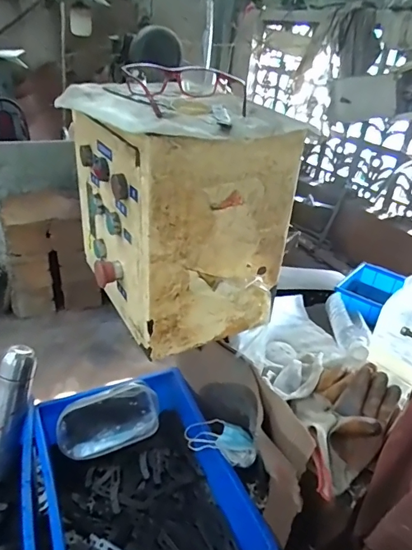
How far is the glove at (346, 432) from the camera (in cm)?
60.5
